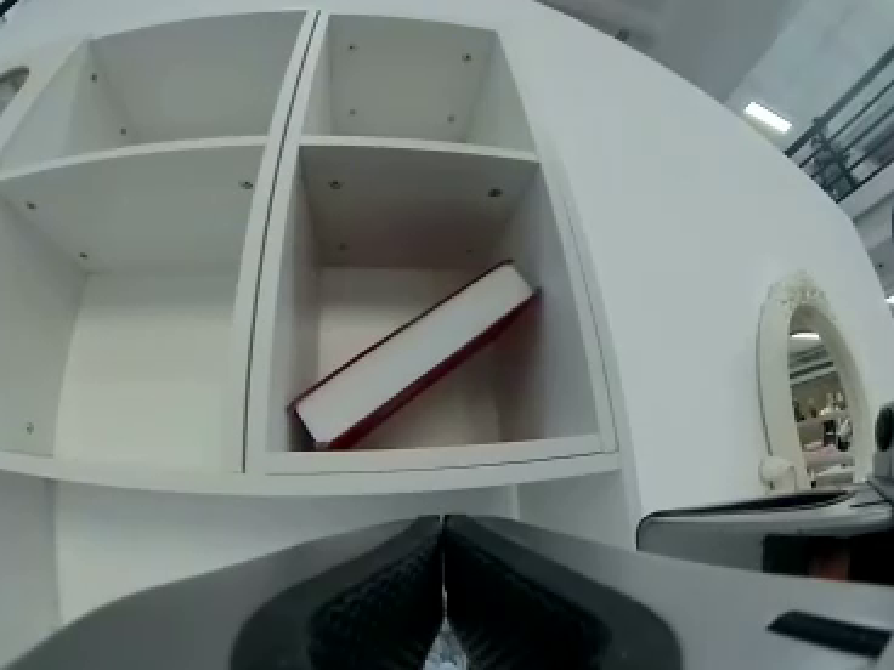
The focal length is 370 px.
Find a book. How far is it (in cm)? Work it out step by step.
Location: (414, 353)
Endpoints: (394, 330), (434, 382)
Size in the image = √((434 - 394)² + (382 - 330)²) = 66 px
True size ≈ 6.0 cm
Depth = focal length × true size / size in the image = 370 × 6.0 / 66 = 33.6 cm
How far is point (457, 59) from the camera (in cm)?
51.1
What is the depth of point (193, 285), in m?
0.50
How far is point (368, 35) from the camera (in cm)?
46.1
